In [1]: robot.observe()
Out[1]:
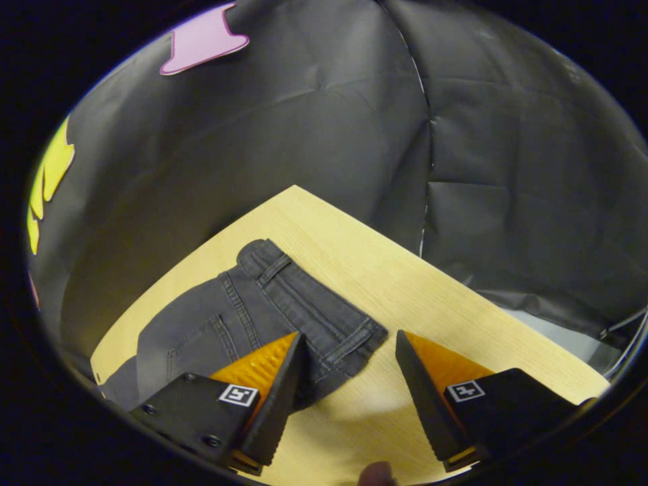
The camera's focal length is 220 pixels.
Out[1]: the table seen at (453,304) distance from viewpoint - 15 centimetres
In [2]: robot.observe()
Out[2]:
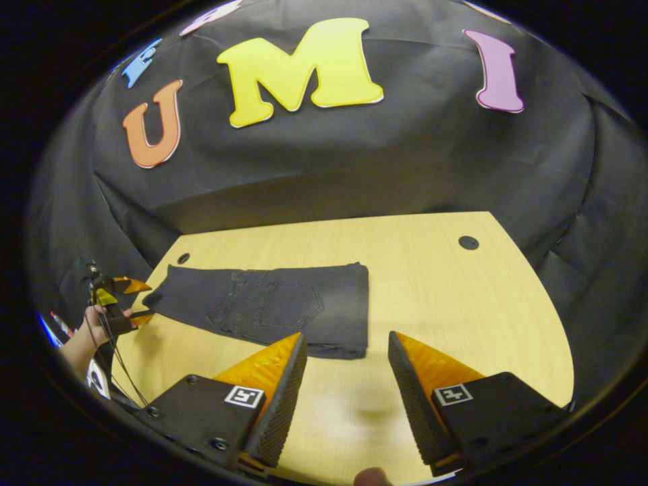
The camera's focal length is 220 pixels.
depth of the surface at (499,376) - 6 centimetres
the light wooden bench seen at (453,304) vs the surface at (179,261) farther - The surface at (179,261)
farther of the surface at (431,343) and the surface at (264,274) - The surface at (264,274)
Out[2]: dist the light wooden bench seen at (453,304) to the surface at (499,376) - 34 centimetres
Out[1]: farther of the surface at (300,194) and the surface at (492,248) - The surface at (492,248)
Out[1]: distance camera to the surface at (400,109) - 39 centimetres
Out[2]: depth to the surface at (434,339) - 30 centimetres
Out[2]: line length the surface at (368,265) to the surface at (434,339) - 24 centimetres
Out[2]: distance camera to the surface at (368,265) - 48 centimetres
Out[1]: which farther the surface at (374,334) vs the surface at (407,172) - The surface at (407,172)
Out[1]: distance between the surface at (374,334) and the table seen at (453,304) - 7 centimetres
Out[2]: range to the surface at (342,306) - 37 centimetres
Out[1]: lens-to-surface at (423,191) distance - 57 centimetres
